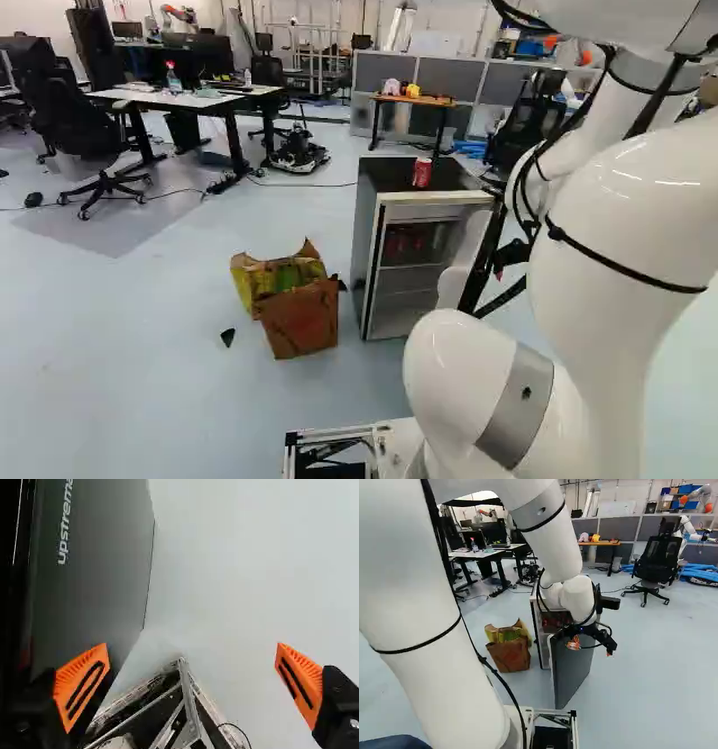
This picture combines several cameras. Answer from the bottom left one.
(1) please estimate depth for the spot at pixel (240, 702)
Measure in mm.
Solution: around 963 mm
(2) distance from the spot at pixel (39, 701) to the spot at pixel (303, 499)? Measure in mm.
Solution: around 1134 mm
(3) Is the spot at pixel (0, 746) further away from the camera than the spot at pixel (180, 726)? True or false?
Solution: false
(4) Is the spot at pixel (39, 701) farther from the camera than the spot at pixel (303, 499), or is it the other way around?
Solution: the spot at pixel (303, 499)
